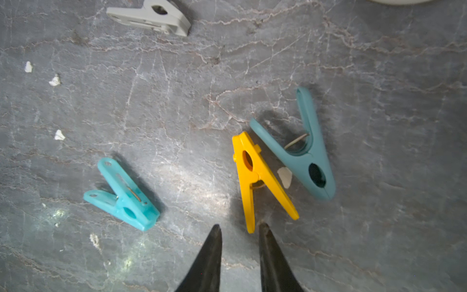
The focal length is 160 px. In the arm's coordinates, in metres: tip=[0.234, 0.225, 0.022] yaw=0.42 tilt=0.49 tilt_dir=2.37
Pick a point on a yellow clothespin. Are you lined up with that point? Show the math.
Yellow clothespin: at (253, 170)
Where the gripper would land: (241, 224)
Gap right in the image ~ 0.009 m
Gap up in the image ~ 0.035 m
Image right, in the arm's axes = (cos(yaw), sin(yaw)) = (cos(0.42), sin(0.42)) = (0.913, 0.408)
Image up, in the arm's axes = (-sin(yaw), cos(yaw)) = (-0.408, 0.913)
Move = gap right * image right + gap up * image up = 0.009 * (0.913, 0.408) + 0.035 * (-0.408, 0.913) = (-0.006, 0.036) m
Goal = tip + move = (0.234, 0.225) + (-0.006, 0.036) = (0.228, 0.261) m
Distance to move = sqrt((-0.006)**2 + 0.036**2) = 0.036 m
Lined up (within 0.02 m)? 0.036 >= 0.02, so no
